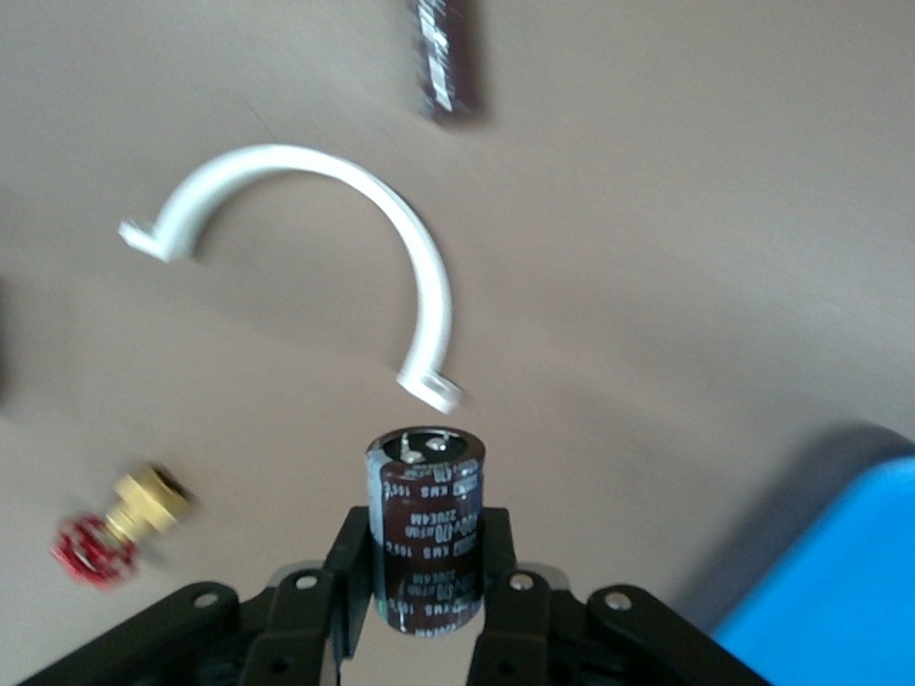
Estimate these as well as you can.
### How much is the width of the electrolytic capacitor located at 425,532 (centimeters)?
about 2.7 cm

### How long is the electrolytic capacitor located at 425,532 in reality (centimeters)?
about 5.2 cm

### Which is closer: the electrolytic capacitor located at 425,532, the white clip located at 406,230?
the electrolytic capacitor

